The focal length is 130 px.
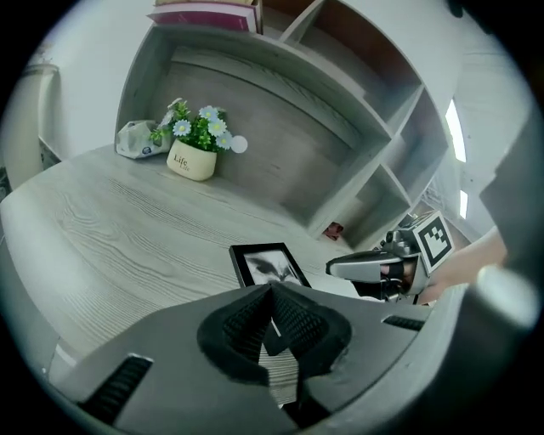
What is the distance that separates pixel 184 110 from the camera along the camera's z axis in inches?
7.62

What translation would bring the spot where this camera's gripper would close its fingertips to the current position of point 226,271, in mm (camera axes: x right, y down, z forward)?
(-72, 23, 57)

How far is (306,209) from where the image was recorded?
1.524 feet

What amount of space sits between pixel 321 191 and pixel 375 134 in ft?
0.780

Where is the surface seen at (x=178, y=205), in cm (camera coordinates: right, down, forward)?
(-17.6, -2.3, 20.8)

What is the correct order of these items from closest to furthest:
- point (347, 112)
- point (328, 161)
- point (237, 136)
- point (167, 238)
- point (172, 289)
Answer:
point (172, 289) → point (167, 238) → point (347, 112) → point (237, 136) → point (328, 161)

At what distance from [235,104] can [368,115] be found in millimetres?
332

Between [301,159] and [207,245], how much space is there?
345 mm

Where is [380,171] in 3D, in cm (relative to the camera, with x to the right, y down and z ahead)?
(30.8, -13.1, 28.9)

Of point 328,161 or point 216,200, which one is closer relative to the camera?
point 216,200

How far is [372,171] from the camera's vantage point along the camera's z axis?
0.252 m

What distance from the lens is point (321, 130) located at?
1.041 ft

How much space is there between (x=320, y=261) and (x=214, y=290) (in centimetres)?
25.0

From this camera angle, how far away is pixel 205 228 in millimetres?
204

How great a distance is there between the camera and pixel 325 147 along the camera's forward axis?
13.60 inches

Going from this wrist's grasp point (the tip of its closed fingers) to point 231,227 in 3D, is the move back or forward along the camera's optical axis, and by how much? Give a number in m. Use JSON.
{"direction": "forward", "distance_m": 0.131}

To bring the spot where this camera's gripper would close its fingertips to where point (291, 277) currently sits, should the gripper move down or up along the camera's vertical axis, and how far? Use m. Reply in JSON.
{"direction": "down", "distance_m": 0.047}

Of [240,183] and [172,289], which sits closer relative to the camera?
[172,289]

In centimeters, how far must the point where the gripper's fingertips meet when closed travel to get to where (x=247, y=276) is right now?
7.4

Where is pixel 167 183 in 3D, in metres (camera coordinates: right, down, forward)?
(-0.230, -0.073, 0.230)

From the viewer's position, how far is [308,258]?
284 millimetres

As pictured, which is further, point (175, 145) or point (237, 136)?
point (237, 136)

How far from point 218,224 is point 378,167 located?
1.367 ft

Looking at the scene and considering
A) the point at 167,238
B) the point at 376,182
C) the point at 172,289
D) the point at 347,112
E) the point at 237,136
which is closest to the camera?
the point at 172,289

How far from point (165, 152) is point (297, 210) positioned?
18.55 inches

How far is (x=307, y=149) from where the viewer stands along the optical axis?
351mm

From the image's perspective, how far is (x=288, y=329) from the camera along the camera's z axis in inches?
2.92
